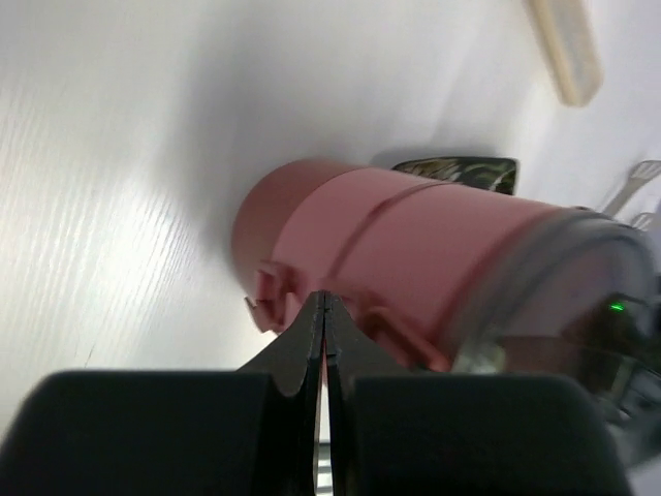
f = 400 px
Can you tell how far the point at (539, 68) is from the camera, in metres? 0.463
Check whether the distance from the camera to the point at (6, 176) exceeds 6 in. Yes
